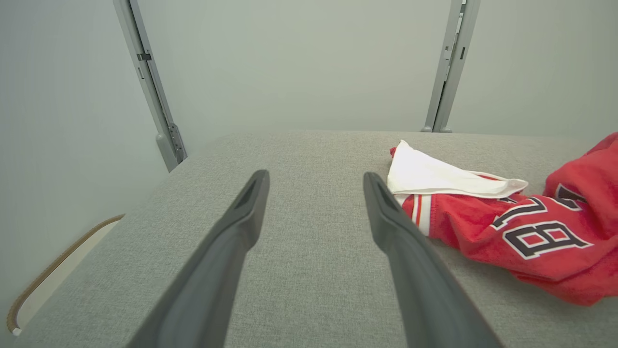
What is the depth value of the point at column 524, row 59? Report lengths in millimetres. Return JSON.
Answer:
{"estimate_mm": 687}
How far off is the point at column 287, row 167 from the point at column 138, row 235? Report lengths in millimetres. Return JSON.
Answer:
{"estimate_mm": 211}
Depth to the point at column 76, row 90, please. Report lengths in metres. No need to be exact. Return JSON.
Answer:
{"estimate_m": 0.52}
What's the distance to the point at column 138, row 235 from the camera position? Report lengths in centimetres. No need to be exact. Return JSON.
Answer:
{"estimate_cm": 28}
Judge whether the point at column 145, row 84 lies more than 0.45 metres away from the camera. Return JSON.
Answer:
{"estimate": true}
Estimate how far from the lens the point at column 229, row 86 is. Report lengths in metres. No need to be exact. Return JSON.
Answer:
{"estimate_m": 0.83}
